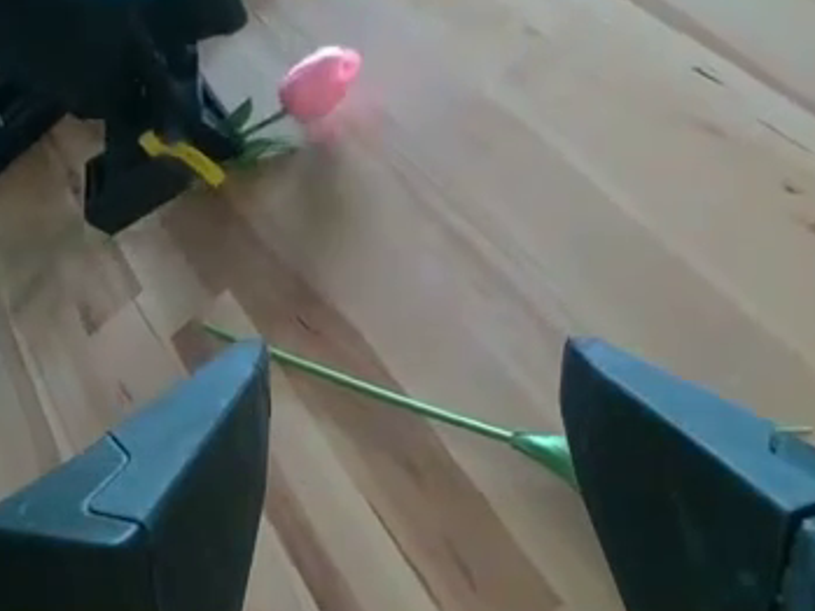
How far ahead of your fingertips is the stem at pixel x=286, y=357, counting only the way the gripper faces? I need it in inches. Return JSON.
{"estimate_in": 9.8}
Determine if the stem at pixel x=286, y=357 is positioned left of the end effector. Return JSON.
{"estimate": true}
